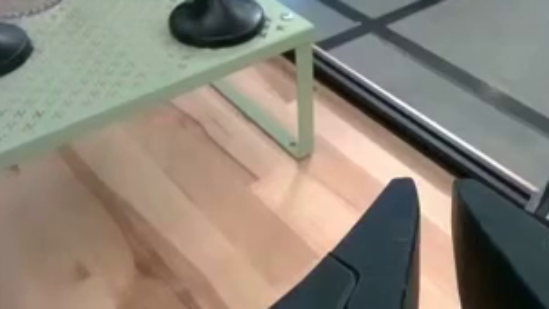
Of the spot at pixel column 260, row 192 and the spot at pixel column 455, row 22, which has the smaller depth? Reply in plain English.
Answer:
the spot at pixel column 260, row 192
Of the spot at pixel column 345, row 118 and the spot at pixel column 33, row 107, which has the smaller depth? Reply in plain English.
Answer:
the spot at pixel column 33, row 107
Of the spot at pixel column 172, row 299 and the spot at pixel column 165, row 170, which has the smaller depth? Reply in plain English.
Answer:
the spot at pixel column 172, row 299
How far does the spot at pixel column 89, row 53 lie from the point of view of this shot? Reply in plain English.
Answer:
Around 42.1 centimeters.
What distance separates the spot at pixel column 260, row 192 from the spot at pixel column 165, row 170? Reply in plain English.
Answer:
8.7 centimeters or so.
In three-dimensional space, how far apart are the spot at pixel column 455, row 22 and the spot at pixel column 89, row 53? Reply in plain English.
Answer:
The distance is about 209.2 centimeters.
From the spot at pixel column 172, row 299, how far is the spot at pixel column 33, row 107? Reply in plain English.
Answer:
I'd say 15.8 centimeters.
